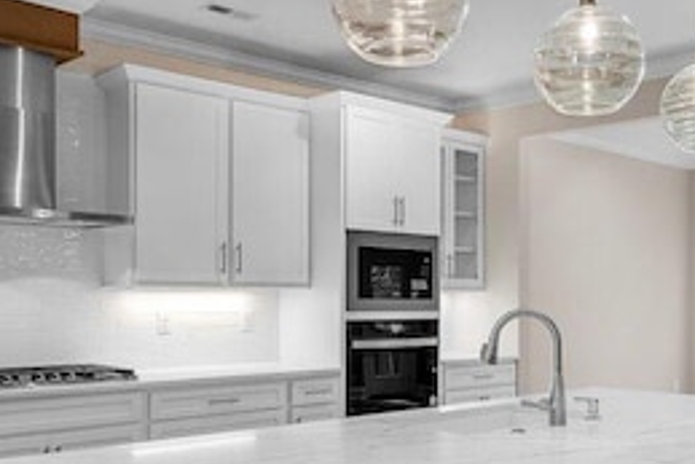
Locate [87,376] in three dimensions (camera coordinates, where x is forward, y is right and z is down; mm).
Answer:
(4205, -1169, 668)

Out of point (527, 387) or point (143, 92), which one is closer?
point (143, 92)

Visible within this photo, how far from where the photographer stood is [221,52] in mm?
5298

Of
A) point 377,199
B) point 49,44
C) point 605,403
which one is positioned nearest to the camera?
point 605,403

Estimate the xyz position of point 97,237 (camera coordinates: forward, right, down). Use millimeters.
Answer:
(4784, -1258, 41)

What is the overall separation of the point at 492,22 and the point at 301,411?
226 centimetres

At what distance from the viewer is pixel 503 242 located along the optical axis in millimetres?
6215

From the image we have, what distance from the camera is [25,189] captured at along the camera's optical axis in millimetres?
4247

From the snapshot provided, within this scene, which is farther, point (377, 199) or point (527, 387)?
point (527, 387)

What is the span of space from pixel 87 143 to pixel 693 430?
134 inches

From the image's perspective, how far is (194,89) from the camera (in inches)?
190

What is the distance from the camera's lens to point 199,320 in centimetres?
513

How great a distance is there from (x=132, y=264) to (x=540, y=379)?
3.25 metres

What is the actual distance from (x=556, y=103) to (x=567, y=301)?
4.34 metres

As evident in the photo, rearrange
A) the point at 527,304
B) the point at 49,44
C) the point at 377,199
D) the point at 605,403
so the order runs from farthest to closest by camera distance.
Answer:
the point at 527,304
the point at 377,199
the point at 49,44
the point at 605,403

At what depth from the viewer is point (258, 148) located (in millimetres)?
5051

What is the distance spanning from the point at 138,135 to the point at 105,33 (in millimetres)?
619

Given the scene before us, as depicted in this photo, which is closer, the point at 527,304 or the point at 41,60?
the point at 41,60

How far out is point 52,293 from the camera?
4.61m

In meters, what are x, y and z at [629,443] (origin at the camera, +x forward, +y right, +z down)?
(2.33, 0.75, 0.57)

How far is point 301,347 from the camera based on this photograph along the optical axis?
5271mm

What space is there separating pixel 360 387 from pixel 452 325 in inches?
58.7

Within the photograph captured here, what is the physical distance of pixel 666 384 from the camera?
8.23 m
